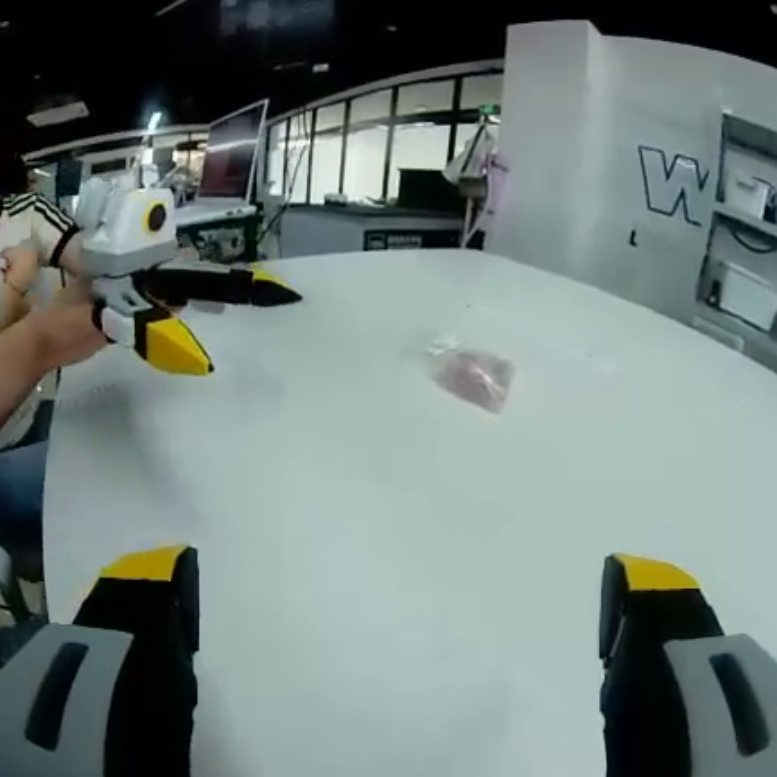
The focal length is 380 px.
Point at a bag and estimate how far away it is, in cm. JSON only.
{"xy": [471, 377], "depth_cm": 38.1}
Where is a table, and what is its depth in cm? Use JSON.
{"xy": [512, 528], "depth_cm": 21.9}
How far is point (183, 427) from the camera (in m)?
0.276
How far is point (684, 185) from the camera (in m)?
1.743
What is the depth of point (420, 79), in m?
3.119
